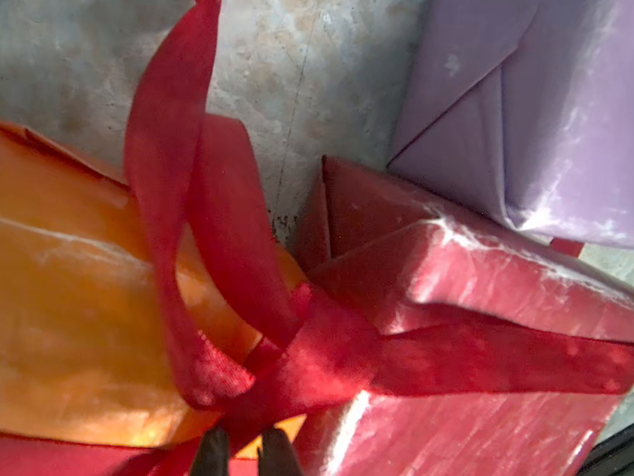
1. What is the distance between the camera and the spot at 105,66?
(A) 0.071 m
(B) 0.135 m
B
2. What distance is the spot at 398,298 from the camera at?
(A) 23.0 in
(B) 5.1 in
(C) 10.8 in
B
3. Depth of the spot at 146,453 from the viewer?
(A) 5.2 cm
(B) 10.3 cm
B
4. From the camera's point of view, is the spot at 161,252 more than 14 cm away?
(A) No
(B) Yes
A
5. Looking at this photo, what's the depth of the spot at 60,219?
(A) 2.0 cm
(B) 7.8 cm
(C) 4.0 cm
B
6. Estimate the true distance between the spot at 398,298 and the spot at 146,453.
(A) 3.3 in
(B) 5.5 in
A
